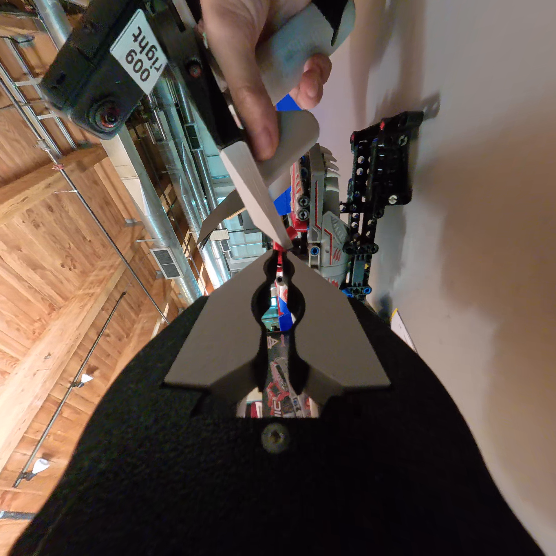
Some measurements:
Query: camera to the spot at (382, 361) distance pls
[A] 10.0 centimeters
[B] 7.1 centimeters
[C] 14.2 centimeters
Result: [B]
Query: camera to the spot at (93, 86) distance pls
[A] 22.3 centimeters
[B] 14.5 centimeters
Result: [B]
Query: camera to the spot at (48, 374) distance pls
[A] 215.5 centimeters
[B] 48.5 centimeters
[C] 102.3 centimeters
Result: [A]
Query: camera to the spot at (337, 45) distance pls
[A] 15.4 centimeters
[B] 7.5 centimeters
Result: [A]
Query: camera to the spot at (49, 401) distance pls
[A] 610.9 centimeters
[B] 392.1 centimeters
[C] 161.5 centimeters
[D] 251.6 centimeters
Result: [D]
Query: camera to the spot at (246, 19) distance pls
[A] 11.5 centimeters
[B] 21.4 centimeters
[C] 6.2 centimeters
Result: [A]
